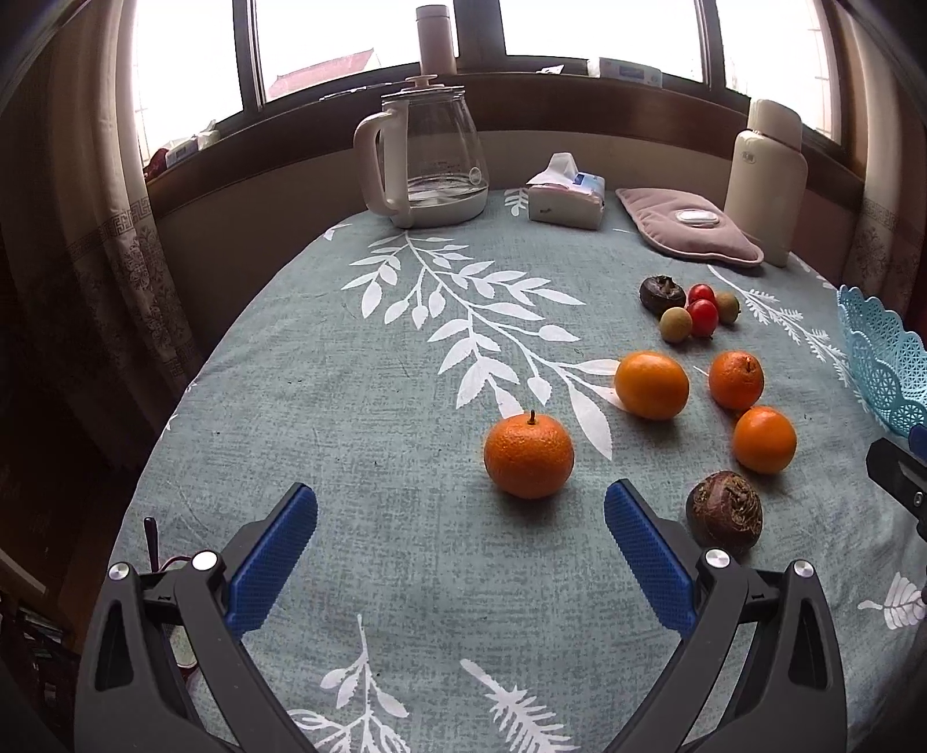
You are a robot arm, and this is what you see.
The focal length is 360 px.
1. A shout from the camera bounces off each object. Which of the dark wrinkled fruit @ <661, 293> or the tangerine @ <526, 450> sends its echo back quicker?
the tangerine
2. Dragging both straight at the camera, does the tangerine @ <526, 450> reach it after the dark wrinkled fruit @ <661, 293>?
no
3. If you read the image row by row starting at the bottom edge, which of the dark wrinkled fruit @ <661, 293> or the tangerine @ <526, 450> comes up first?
the tangerine
